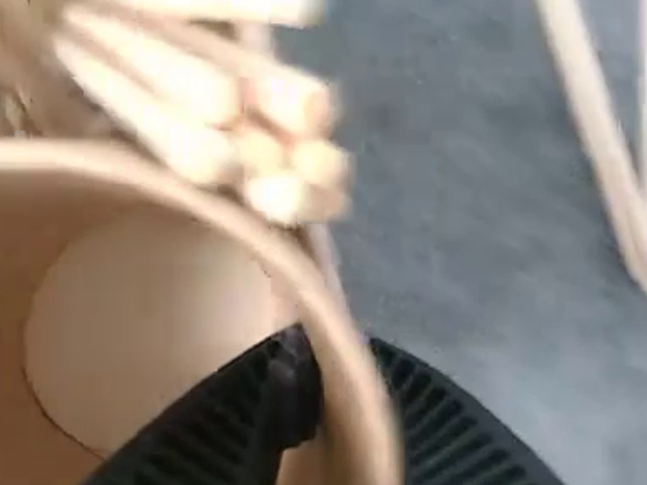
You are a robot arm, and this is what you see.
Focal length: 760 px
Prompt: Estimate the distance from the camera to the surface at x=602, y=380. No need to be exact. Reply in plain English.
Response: The camera is 26 cm from the surface at x=602, y=380.

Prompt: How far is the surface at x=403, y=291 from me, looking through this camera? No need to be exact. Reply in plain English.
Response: About 26 cm from the camera.

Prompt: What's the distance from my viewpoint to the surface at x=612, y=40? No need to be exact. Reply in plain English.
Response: It's about 25 cm away.

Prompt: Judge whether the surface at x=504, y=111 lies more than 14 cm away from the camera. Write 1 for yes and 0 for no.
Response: 1

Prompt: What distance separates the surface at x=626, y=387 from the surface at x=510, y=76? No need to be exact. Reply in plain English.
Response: ~11 cm

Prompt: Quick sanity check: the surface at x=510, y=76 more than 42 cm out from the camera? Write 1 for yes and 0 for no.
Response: 0

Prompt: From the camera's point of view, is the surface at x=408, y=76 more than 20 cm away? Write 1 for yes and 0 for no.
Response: 1

